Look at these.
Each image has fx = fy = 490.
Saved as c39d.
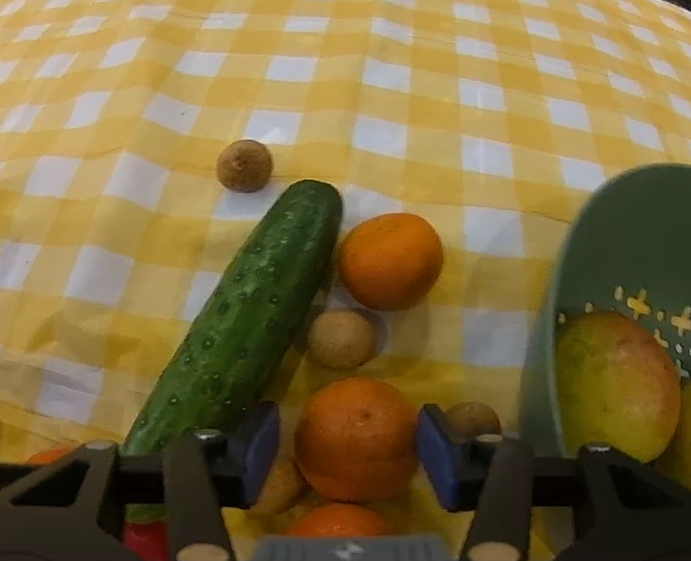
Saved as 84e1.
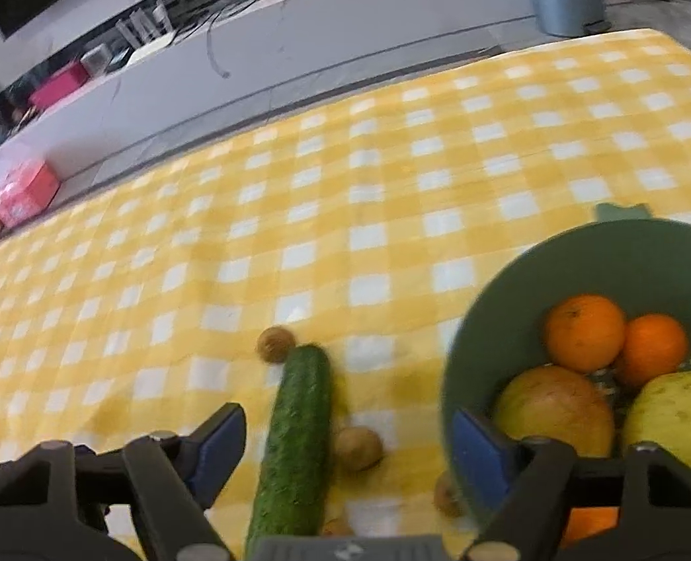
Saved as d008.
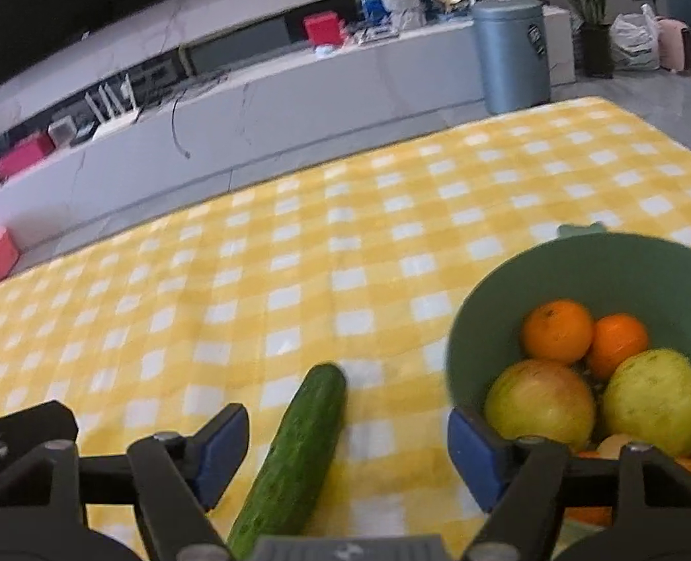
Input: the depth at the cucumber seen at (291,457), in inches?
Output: 10.7 in
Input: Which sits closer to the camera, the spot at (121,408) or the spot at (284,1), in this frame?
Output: the spot at (121,408)
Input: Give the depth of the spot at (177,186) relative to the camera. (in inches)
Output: 70.7 in
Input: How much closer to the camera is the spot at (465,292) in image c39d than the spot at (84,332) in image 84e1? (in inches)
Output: 9.1 in
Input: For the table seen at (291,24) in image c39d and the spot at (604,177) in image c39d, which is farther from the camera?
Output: the table seen at (291,24) in image c39d
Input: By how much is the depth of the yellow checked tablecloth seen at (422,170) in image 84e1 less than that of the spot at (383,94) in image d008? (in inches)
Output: 49.8 in
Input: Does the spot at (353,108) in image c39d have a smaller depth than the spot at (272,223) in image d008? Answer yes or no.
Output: yes
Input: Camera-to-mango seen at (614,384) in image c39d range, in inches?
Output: 5.9 in
